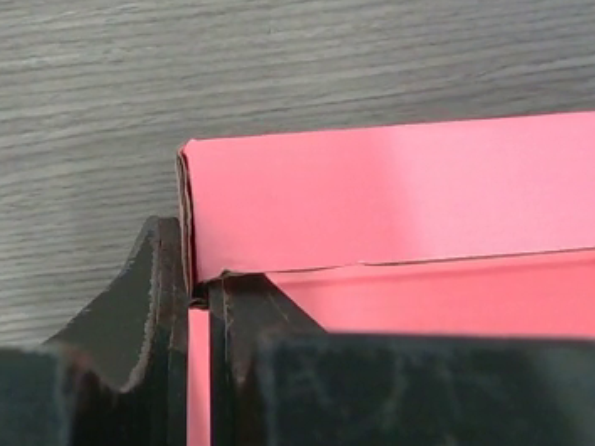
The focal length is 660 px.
### What's the depth to the point at 10,46? Give it in mm. Just the number.
186

### Length of the straight line joining the point at 37,258 and the point at 22,337? Give it in mm. Just the number.
22

### farther from camera: the point at 498,98 or the point at 131,334?
point at 498,98

### What distance separates the point at 372,69 from the camera? Give it in mm. Just the number.
197

### Depth reading at the point at 22,337? Give it in mm. Just the number.
176

### how far apart the point at 131,334 and the point at 372,69
Give it in mm. Just the number.
134

### Compute the depth of the point at 300,303 in camera coordinates. Give it in mm. Just the number.
179

